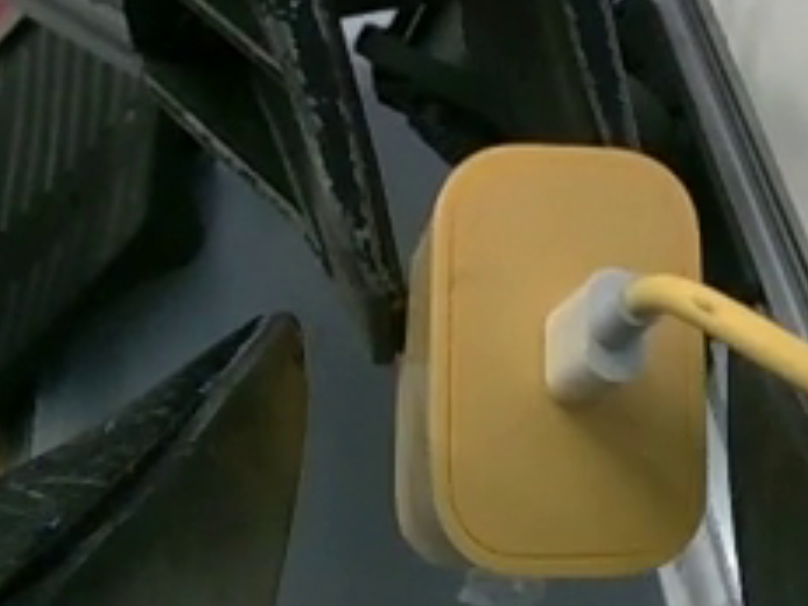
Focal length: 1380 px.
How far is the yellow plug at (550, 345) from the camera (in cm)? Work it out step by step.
Actual size ≈ 4.3 cm
Edge pixels: (550, 148), (550, 576)
Size in pixels = 576 - 148 = 428 px
Depth = focal length · actual size / size in pixels = 1380 · 4.3 / 428 = 13.9 cm
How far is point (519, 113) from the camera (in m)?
0.196
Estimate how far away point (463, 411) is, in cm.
13.3
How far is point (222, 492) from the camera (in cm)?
11.2
